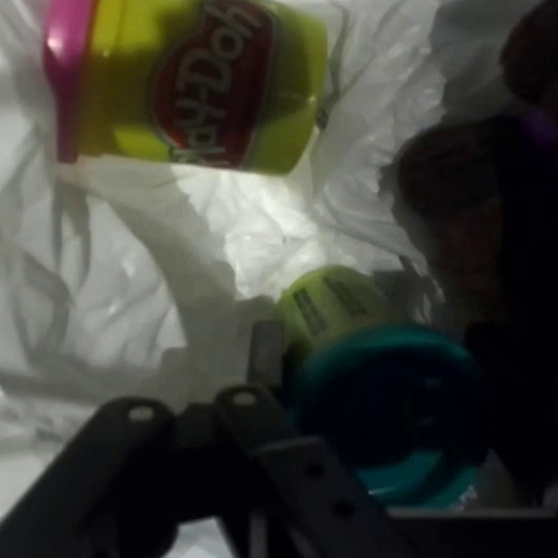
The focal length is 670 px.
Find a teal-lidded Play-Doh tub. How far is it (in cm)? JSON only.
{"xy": [384, 395], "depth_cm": 14.1}
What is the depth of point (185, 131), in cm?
13.4
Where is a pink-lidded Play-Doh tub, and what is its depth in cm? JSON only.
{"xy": [197, 75], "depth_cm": 12.9}
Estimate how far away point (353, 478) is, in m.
0.095
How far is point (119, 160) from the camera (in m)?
0.171
